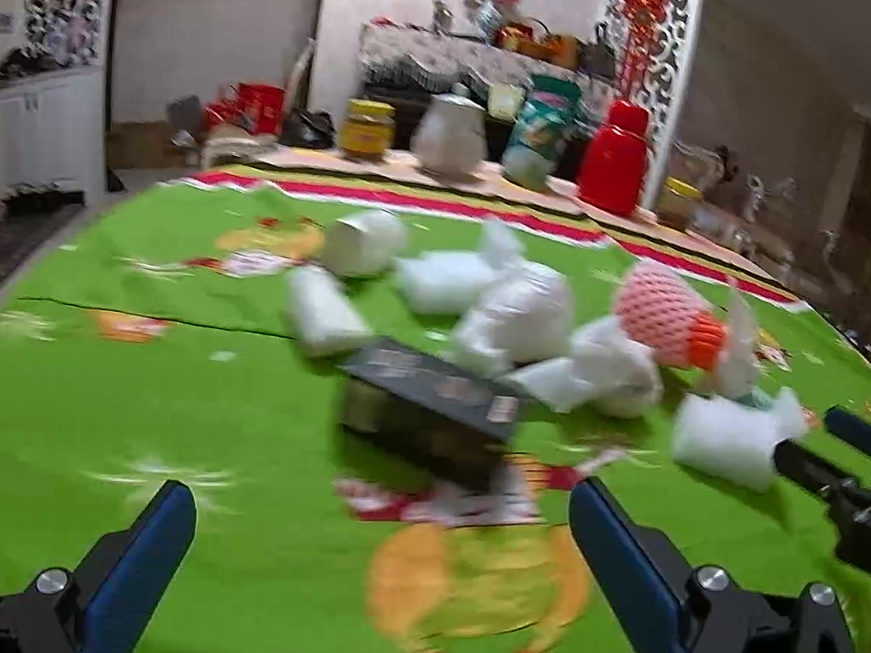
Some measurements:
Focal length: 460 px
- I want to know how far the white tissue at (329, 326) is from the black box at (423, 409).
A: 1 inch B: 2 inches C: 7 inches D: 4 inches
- D
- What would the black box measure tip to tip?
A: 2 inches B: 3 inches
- B
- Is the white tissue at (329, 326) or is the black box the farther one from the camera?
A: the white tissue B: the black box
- A
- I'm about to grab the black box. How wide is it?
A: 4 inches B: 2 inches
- B
